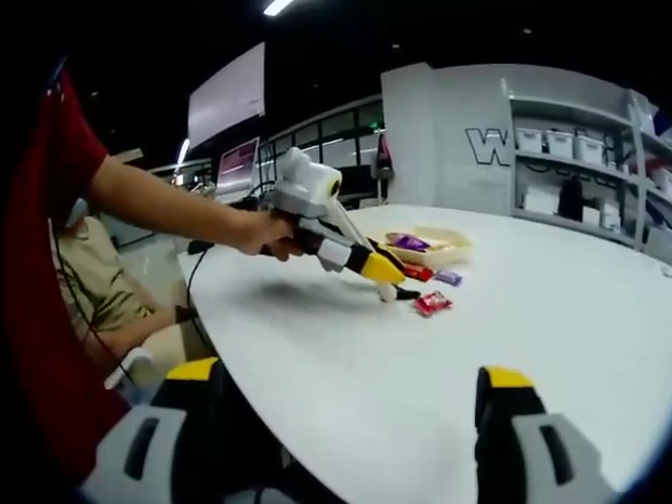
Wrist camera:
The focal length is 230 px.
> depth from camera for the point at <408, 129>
It's roughly 7.6 feet from the lens.
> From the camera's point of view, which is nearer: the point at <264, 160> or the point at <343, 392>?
That's the point at <343, 392>.
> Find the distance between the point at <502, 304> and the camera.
It's 0.7 feet away.
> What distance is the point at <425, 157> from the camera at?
That's 7.5 feet.
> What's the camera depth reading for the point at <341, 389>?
Approximately 0.5 feet.
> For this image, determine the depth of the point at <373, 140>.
10.7 feet from the camera.
